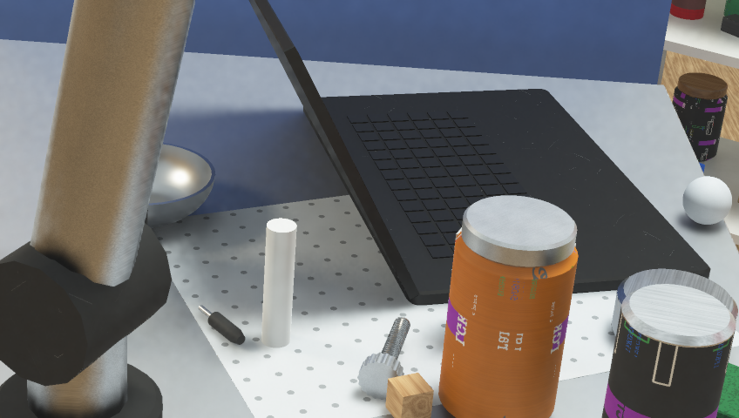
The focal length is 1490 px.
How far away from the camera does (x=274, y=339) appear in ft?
3.325

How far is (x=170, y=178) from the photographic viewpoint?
1206mm

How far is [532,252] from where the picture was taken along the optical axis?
34.77 inches

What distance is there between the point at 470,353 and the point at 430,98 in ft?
1.668

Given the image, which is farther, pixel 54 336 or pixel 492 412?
pixel 492 412

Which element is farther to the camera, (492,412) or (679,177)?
(679,177)

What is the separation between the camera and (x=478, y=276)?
2.945ft

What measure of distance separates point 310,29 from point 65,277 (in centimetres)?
79.1

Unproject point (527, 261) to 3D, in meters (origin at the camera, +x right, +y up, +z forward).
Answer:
(0.094, -0.031, 0.886)

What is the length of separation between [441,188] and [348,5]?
384mm

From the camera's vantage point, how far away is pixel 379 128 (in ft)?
4.338

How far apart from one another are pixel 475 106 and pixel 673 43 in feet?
2.323

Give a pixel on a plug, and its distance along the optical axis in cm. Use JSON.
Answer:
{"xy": [224, 326], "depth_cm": 101.9}

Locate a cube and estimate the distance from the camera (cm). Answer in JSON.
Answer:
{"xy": [409, 396], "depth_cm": 93.9}

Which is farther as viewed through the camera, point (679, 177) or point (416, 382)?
point (679, 177)

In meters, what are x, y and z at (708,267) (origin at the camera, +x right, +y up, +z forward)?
(0.260, -0.045, 1.140)

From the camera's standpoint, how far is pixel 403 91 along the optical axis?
1.437 m

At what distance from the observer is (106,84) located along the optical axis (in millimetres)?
749

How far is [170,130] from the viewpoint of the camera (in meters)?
1.319
